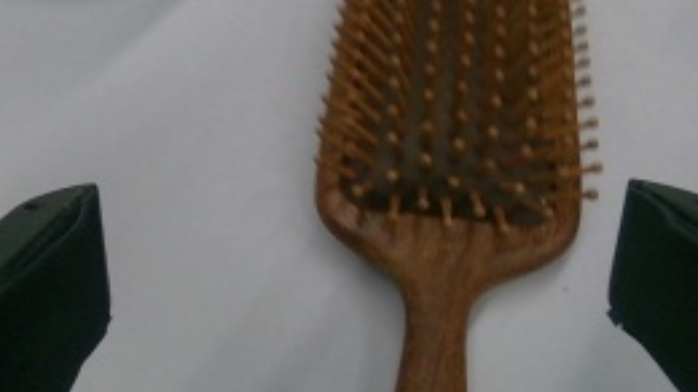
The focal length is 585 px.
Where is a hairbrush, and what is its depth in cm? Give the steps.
Location: (446, 162)
Edge pixels: (317, 208), (581, 208)
Span in the image = 581 - 317 = 264 px
Actual span: about 7.7 cm
Depth = focal length * actual span / span in the image = 585 * 7.7 / 264 = 17.1 cm
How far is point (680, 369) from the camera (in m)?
0.081
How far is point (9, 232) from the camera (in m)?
0.078
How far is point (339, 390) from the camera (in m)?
0.168
